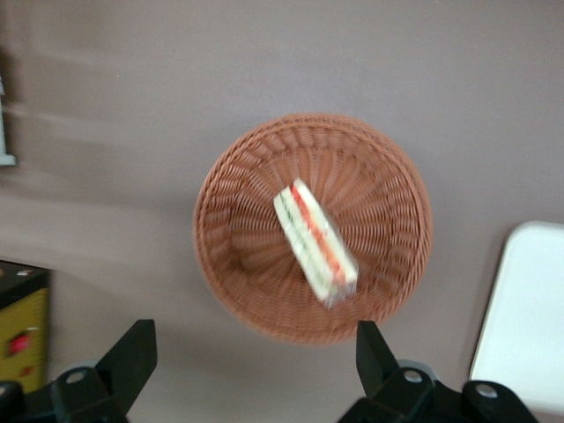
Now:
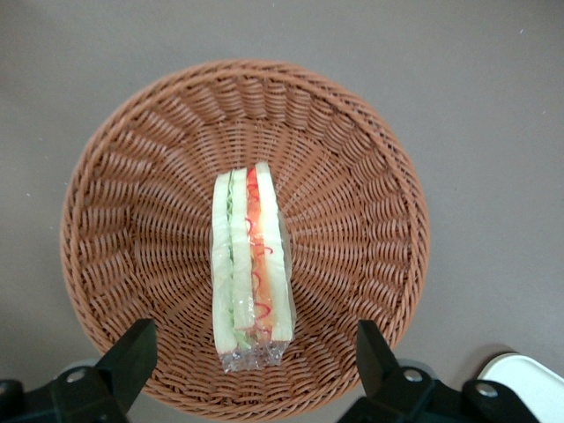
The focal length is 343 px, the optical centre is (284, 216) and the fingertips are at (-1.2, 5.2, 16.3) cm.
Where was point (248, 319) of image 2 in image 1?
[329, 277]
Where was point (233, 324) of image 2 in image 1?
[323, 282]
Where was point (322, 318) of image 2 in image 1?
[377, 257]
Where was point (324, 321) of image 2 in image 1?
[379, 259]
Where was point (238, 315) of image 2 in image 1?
[323, 277]
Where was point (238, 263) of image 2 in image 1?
[311, 248]
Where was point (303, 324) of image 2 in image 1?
[366, 266]
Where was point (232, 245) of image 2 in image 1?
[302, 240]
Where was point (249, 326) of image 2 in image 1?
[331, 280]
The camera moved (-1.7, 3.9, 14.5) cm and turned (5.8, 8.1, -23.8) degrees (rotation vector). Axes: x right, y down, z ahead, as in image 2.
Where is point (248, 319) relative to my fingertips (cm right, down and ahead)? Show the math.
In image 1: (329, 277)
Lens distortion: small
Without the rotation = (329, 277) rotated by (-5.8, -8.1, 23.8) degrees = (246, 316)
Disparity in y = 316 - 319 = -3 px, too small to triangulate
Estimated depth: about 20.7 cm
Right of the camera = (x - centre x) * depth / focal length = (248 - 284) * 20.7 / 343 = -2.2 cm
Down from the camera = (y - centre y) * depth / focal length = (319 - 216) * 20.7 / 343 = 6.2 cm
Offset = (right, down, depth) - fingertips = (-2.2, 6.2, 20.7) - (-1.2, 5.2, 16.3) = (-1.0, 1.0, 4.4) cm
If I closed now, would that point be between the fingertips? no
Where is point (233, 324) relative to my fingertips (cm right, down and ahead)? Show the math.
In image 1: (323, 282)
Lens distortion: small
Without the rotation = (323, 282) rotated by (-5.8, -8.1, 23.8) degrees = (238, 318)
Disparity in y = 318 - 324 = -6 px, too small to triangulate
Estimated depth: about 20.7 cm
Right of the camera = (x - centre x) * depth / focal length = (233 - 284) * 20.7 / 343 = -3.1 cm
Down from the camera = (y - centre y) * depth / focal length = (324 - 216) * 20.7 / 343 = 6.5 cm
Offset = (right, down, depth) - fingertips = (-3.1, 6.5, 20.7) - (-1.2, 5.2, 16.3) = (-1.9, 1.3, 4.4) cm
If I closed now, would that point be between the fingertips? no
